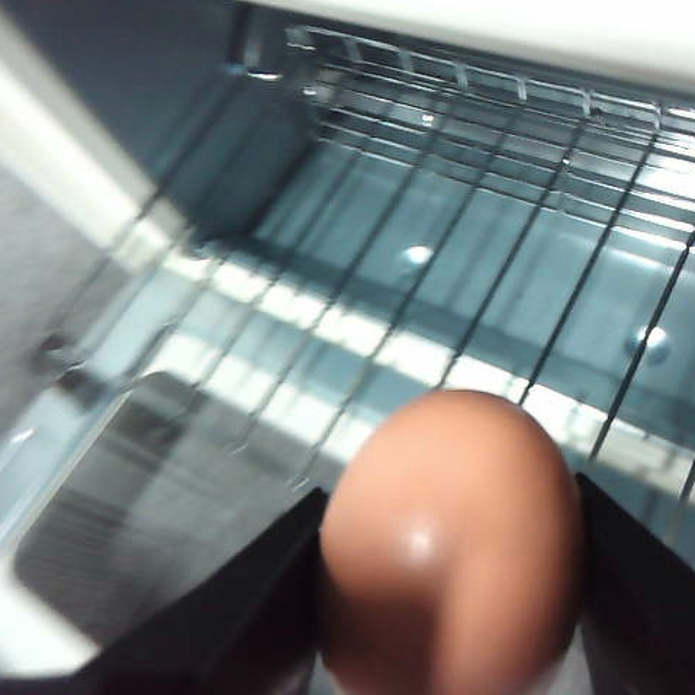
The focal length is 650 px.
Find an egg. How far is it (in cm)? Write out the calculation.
Position in the image: (451, 528)
Edges: (321, 542), (582, 542)
Apparent span = 582 - 321 = 261 px
Physical span: about 3.9 cm
Depth = focal length * physical span / apparent span = 650 * 3.9 / 261 = 9.7 cm
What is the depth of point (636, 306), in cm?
24.2
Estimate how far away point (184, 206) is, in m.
0.264
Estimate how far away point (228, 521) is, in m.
0.262
